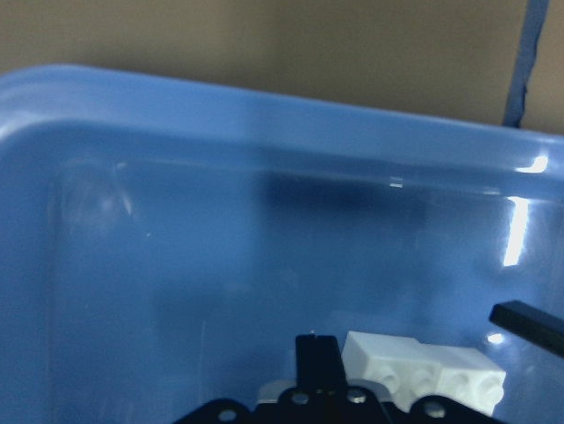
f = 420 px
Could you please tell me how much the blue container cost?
I'm sorry, but I can't tell its price from a photo.
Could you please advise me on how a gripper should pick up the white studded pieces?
It would be best to close the jaws gently on two opposite flat sides and lift straight up, please.
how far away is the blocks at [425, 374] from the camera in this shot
That's 16.1cm.
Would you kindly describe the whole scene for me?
The view looks down into a shiny blue container with rounded corners, resting near a brown surface that has a dark blue strip on it. White pieces with round studs, resembling toy bricks, lie inside near the bottom of the view, and black gripper parts reach in from the edges.
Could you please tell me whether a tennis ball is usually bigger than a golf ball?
Yes, a tennis ball is usually bigger than a golf ball.
